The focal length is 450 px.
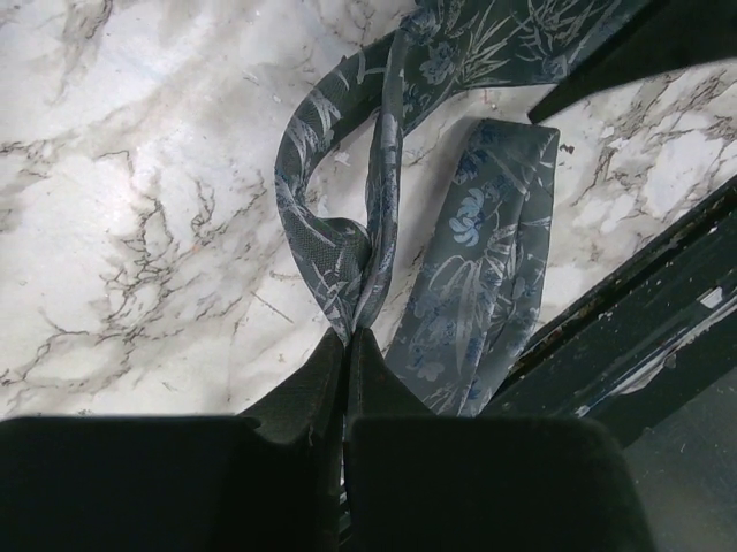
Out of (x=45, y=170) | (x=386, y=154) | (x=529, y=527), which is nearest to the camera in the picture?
(x=529, y=527)

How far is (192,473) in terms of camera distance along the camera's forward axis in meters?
0.031

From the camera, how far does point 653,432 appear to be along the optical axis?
36.5cm

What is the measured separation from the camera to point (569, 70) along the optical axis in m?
0.213

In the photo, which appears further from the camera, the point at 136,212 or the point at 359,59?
the point at 136,212

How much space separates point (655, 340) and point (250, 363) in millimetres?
290

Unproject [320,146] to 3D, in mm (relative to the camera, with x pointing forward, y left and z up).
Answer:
(156, 18, 47)

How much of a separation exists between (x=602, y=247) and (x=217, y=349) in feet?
0.834

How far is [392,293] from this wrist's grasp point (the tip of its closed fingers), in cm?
13.2

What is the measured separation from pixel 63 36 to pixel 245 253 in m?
0.129

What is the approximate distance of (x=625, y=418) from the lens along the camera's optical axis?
0.353m

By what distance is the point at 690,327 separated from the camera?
0.331 meters

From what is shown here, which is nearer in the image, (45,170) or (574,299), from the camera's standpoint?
(45,170)

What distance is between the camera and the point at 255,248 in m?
0.254

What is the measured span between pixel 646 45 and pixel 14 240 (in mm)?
288

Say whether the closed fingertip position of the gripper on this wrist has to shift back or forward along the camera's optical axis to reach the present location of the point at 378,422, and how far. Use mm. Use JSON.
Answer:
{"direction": "back", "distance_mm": 115}

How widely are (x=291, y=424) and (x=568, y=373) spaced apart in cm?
30.4

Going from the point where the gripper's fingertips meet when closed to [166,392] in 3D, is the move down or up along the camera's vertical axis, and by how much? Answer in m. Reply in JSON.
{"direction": "down", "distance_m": 0.051}

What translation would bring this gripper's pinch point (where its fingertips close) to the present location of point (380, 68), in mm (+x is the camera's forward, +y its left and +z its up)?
(22, -10, 100)

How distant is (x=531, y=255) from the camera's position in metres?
0.259

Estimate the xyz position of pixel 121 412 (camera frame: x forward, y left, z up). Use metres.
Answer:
(0.280, 0.157, -0.082)

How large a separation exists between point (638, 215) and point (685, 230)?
0.042 metres

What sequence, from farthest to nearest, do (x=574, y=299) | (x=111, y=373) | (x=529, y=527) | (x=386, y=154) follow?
1. (x=574, y=299)
2. (x=111, y=373)
3. (x=386, y=154)
4. (x=529, y=527)

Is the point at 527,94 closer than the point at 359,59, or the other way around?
the point at 359,59

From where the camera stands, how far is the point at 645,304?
318 mm

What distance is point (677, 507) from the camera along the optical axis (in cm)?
40.9

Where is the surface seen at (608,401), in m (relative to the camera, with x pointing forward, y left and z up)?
(0.344, -0.181, -0.093)
